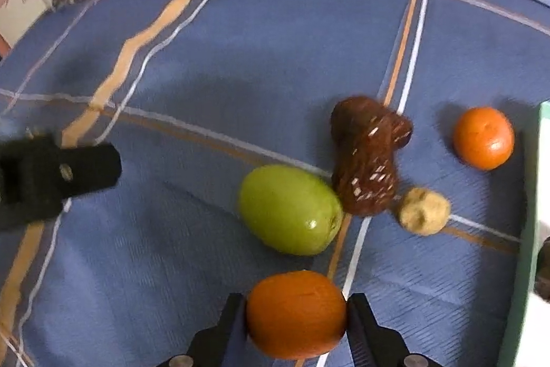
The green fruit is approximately 50 mm in width.
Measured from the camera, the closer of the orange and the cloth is the orange.
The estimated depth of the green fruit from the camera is 138 mm.
